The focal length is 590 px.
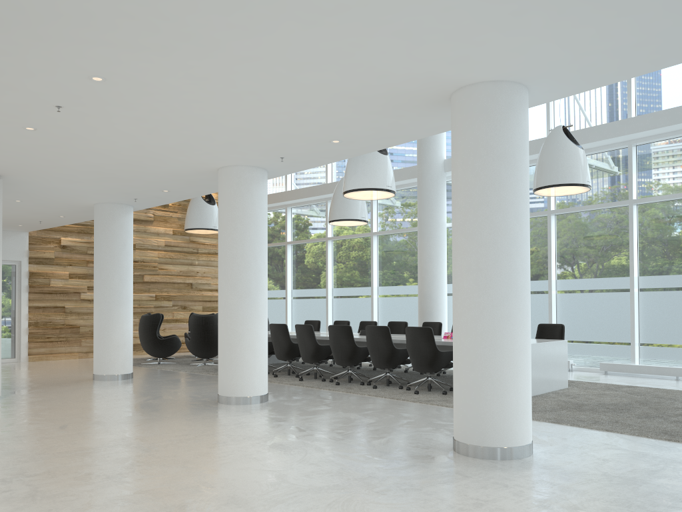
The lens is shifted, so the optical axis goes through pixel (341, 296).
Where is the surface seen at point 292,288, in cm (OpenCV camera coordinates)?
(-144, -25, 1738)

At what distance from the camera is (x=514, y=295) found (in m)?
4.84

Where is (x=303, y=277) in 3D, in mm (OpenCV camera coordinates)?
(-1089, -577, 17097)

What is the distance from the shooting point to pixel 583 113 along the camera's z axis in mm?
11617

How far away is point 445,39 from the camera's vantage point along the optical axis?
162 inches

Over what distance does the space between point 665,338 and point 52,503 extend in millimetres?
10159

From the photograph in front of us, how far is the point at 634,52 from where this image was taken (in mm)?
4327

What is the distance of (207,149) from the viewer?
6.89 meters

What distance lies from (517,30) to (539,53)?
457 millimetres

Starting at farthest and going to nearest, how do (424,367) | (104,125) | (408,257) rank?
(408,257), (424,367), (104,125)

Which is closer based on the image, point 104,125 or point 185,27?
point 185,27

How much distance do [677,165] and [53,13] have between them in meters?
10.2

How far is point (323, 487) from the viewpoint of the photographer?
13.4ft

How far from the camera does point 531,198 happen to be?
40.7ft

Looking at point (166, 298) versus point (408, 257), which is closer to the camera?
point (408, 257)

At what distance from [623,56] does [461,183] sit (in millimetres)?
1492

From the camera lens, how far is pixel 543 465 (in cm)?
464

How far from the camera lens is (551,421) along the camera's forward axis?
634cm

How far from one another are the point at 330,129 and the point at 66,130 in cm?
274

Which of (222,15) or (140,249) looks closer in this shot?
(222,15)

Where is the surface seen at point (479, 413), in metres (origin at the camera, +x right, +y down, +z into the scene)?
(1.14, 0.96, 4.85)

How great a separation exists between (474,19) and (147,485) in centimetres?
384

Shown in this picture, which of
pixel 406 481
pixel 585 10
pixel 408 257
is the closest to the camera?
pixel 585 10
